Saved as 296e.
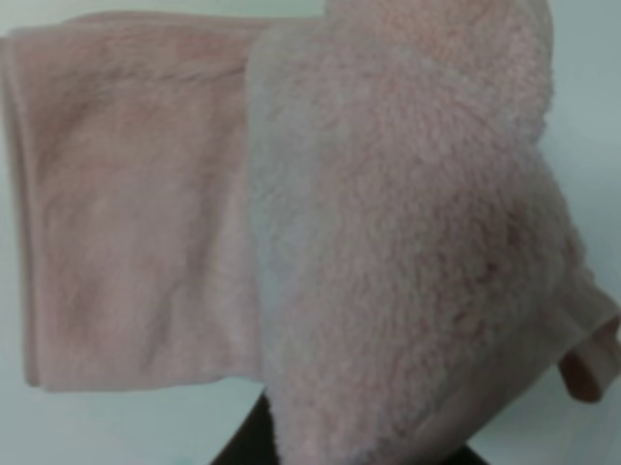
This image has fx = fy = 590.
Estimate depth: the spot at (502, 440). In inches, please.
The camera is 14 inches from the spot at (502, 440).
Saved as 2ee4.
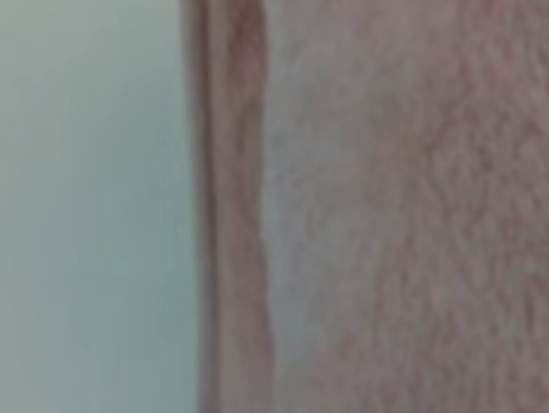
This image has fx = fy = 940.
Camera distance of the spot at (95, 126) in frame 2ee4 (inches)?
The spot at (95, 126) in frame 2ee4 sits about 9 inches away.
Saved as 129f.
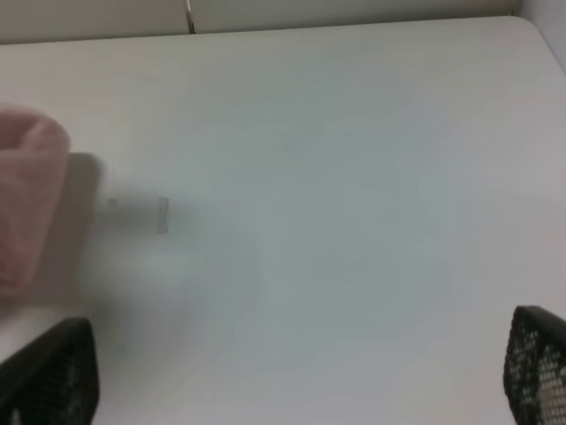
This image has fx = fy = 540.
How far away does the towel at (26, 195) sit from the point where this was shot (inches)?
It's about 17 inches away.
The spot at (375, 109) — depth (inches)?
The spot at (375, 109) sits about 23 inches away.
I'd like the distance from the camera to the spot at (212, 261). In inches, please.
I'd estimate 18 inches.
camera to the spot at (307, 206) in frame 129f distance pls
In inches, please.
Maybe 19 inches.
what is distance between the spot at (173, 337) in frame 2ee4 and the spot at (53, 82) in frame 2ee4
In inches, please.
It comes to 3 inches.
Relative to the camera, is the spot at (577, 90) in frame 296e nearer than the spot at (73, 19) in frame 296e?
No.
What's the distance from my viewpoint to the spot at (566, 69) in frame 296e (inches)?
Roughly 12 inches from the viewpoint.
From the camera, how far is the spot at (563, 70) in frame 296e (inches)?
12 inches or so.
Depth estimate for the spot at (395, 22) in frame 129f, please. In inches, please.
Approximately 27 inches.
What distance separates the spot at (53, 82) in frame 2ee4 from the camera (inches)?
The camera is 9 inches from the spot at (53, 82) in frame 2ee4.
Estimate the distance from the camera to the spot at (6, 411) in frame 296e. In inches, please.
It's 11 inches away.
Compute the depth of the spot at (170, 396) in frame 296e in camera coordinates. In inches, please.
Estimated at 12 inches.
